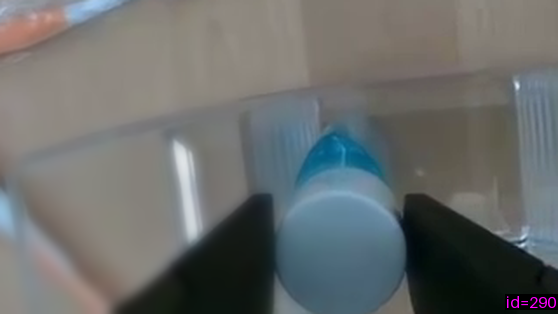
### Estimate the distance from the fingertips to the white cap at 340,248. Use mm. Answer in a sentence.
Measured from the fingertips, the white cap at 340,248 is 20 millimeters away.

